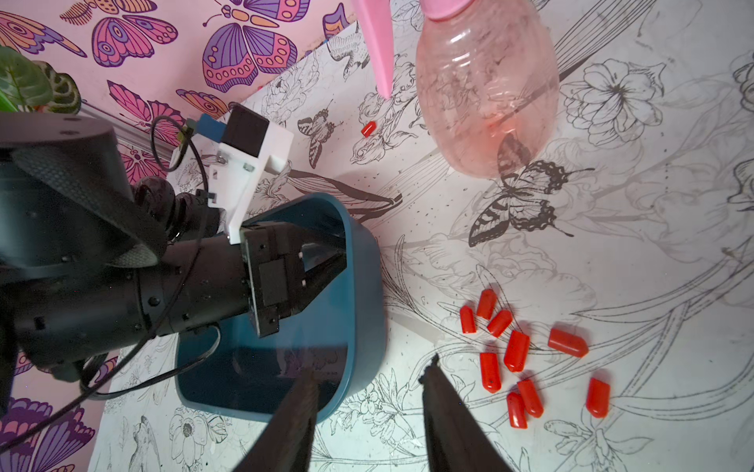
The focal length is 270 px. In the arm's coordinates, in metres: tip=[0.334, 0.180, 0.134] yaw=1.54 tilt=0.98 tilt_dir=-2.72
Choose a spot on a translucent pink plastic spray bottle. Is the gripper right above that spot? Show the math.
Translucent pink plastic spray bottle: pixel (485, 53)
Where the gripper would land: (465, 363)
Error right in the picture: about 0.055 m
Error up in the picture: about 0.141 m
Picture right, in the arm's axes = (cos(yaw), sin(yaw)) = (cos(1.54), sin(1.54)) = (0.031, 1.000)
Picture up, in the arm's axes = (-sin(yaw), cos(yaw)) = (-1.000, 0.031)
Move = error right * picture right + error up * picture up = 0.055 * (0.031, 1.000) + 0.141 * (-1.000, 0.031) = (-0.139, 0.059) m
Goal = tip + move = (0.334, 0.180) + (-0.139, 0.059) = (0.195, 0.239) m
Length of the move = sqrt((-0.139)^2 + 0.059^2) = 0.151 m
Lined up (within 0.02 m)? 0.151 >= 0.02, so no
